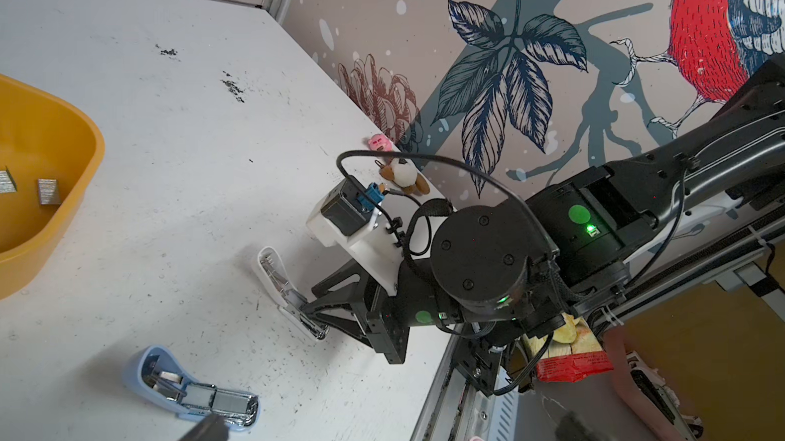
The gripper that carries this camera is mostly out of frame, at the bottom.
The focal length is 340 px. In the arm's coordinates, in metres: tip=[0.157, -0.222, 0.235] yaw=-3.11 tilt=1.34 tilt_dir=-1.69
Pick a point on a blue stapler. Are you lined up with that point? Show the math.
Blue stapler: pixel (194, 394)
Going straight down, the gripper lands: below the image
Gap right in the image ≈ -0.038 m
Gap up in the image ≈ 0.078 m
Image right, in the arm's axes = (cos(yaw), sin(yaw)) = (cos(-3.11), sin(-3.11)) = (-1.000, -0.032)
Image up, in the arm's axes = (-sin(yaw), cos(yaw)) = (0.032, -1.000)
Move = gap right · image right + gap up · image up = -0.038 · (-1.000, -0.032) + 0.078 · (0.032, -1.000) = (0.040, -0.077) m
Target = tip + move = (0.157, -0.222) + (0.040, -0.077) = (0.197, -0.299) m
Distance to move = √(0.040² + (-0.077)²) = 0.087 m
Lined up (within 0.02 m)? 0.087 ≥ 0.02, so no
